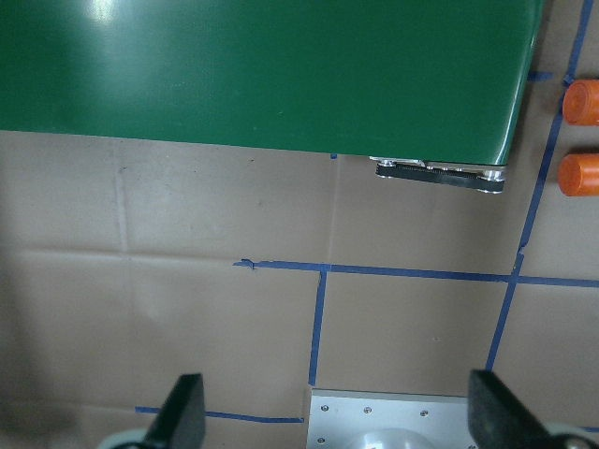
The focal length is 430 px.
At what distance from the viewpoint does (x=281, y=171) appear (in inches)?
19.48

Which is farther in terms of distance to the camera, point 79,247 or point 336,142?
point 79,247

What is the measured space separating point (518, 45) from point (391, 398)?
47.2 cm

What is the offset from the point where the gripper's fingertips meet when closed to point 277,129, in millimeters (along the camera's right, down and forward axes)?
(-37, -146, 244)

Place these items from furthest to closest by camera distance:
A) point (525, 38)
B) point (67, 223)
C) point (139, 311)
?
point (139, 311) > point (67, 223) > point (525, 38)

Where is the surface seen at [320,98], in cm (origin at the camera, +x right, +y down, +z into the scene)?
(1.4, -11.2, 39.3)

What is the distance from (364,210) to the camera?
511 mm

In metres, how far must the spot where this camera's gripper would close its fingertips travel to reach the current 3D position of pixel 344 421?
0.52

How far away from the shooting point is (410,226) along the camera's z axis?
1.700 ft

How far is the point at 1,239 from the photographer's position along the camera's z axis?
20.84 inches

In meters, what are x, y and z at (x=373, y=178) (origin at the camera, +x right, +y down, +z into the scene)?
(0.079, -0.050, 0.497)

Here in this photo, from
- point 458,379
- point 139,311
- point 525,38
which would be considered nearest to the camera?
point 525,38

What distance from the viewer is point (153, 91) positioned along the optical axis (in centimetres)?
39.2

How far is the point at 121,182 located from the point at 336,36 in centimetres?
29.5

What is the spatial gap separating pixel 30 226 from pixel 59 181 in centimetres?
7.5

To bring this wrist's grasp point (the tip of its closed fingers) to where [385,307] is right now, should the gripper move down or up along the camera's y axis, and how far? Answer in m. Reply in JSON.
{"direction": "down", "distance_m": 0.051}

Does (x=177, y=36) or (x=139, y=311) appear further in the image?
(x=139, y=311)

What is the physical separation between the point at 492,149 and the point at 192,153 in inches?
12.38

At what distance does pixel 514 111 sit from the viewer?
1.292ft

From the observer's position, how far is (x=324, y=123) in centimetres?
40.1

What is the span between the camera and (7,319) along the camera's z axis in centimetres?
57.4

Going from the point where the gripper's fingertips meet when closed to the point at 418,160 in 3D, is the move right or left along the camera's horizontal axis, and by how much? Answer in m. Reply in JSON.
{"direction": "right", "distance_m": 0.100}

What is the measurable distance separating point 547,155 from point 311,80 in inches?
11.33

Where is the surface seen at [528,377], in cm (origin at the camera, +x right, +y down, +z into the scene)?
(31.1, 21.8, 60.1)

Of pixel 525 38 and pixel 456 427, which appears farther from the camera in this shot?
pixel 456 427

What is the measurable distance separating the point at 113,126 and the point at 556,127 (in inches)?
18.10

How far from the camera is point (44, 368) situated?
23.75 inches
